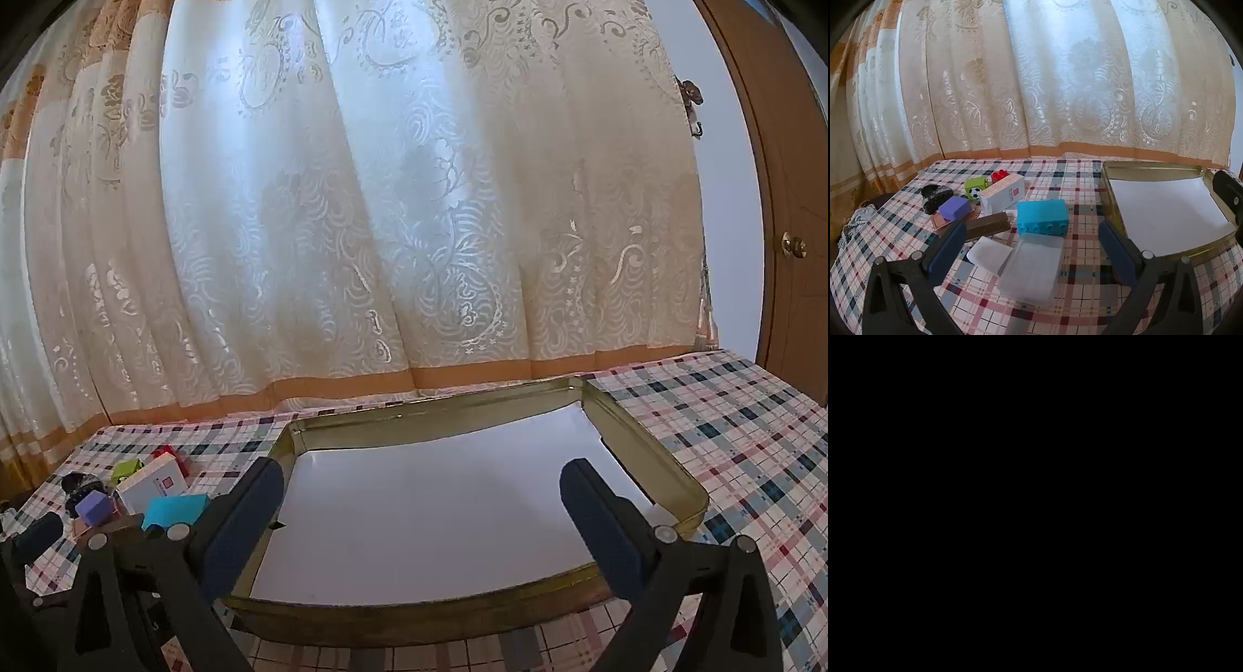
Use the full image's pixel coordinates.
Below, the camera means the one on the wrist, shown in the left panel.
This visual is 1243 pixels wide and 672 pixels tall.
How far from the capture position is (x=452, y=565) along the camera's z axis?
6.85 inches

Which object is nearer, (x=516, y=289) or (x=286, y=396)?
(x=516, y=289)

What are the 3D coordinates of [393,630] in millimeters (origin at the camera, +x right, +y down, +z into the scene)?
(-11, 143, 117)

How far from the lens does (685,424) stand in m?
0.26

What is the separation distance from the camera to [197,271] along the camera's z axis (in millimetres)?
352

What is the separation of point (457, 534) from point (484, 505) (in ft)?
0.11

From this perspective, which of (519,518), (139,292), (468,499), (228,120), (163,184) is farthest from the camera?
(139,292)

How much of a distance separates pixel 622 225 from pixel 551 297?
0.444 feet

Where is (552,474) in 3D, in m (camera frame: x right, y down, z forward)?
(0.112, 0.110, 0.238)

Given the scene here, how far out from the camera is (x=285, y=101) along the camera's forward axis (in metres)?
0.30

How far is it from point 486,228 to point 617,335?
9.16 inches

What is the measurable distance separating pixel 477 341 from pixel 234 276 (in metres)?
0.32

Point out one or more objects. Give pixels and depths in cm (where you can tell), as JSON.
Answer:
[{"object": "gold tin", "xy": [417, 618], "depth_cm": 11.3}, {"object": "purple block", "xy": [95, 507]}, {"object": "blue brick", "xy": [173, 508], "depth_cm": 19.9}]

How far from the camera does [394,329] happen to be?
400mm

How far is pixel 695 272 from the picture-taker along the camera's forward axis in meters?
0.36

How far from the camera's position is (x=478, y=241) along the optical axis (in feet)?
1.18

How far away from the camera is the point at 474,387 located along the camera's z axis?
417mm
